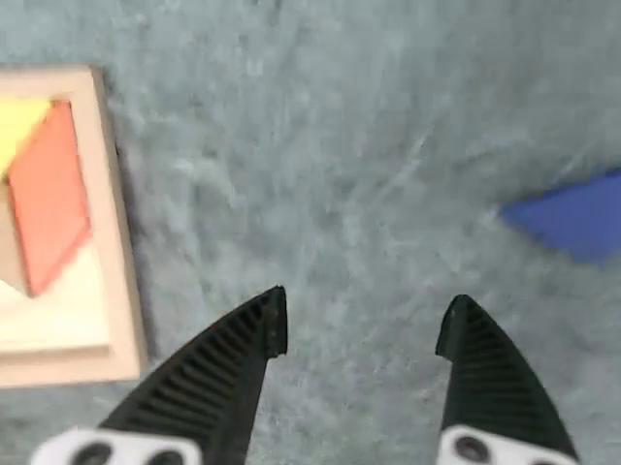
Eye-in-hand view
1. How far back from the lens is the spot at <571, 345>?
Options: 374 mm | 183 mm
183 mm
2. depth of the spot at <21, 290>
Options: 176 mm | 79 mm | 118 mm | 262 mm
176 mm
3. How far apart, point to point, are the spot at <172, 329> and the spot at <8, 329>?
Options: 47 mm | 66 mm | 94 mm | 132 mm
66 mm
4. How much distance separates the camera from the spot at <210, 254>?
Options: 92 mm | 176 mm
176 mm
